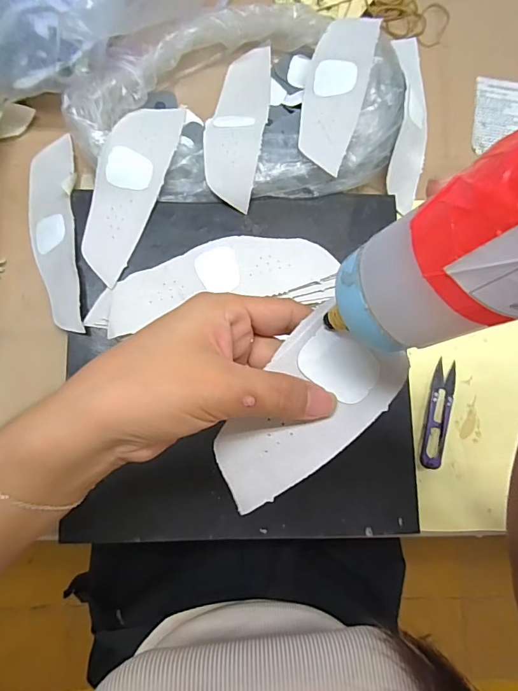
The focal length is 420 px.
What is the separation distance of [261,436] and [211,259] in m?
0.181

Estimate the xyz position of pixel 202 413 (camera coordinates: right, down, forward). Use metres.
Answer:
(-0.024, 0.028, 0.173)

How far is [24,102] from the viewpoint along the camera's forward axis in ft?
1.332

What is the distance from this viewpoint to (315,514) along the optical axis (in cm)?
35.3

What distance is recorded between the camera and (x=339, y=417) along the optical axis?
0.666ft

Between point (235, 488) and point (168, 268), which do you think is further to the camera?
point (168, 268)

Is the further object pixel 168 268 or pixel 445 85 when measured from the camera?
pixel 445 85

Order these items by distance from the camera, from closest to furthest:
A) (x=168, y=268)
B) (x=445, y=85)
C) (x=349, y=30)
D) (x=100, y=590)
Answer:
(x=168, y=268)
(x=349, y=30)
(x=100, y=590)
(x=445, y=85)

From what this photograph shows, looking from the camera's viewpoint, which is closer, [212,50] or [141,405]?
[141,405]

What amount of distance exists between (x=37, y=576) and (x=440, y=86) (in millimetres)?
1313

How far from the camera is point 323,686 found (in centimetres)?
22.4

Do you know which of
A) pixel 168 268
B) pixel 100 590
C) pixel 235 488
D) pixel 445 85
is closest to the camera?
pixel 235 488

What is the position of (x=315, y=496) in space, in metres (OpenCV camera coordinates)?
(0.049, 0.129, 0.357)

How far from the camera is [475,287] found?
0.117m

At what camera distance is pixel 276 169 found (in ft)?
1.220

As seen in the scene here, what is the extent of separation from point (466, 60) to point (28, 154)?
0.549 meters

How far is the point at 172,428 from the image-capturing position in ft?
0.569

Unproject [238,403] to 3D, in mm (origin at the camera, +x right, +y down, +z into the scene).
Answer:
(-9, 24, 175)

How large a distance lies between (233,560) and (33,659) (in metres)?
0.979

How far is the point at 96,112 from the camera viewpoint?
367 mm

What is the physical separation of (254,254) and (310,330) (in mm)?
162

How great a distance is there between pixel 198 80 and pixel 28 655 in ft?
4.251

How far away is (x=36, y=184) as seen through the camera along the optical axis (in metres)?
0.403
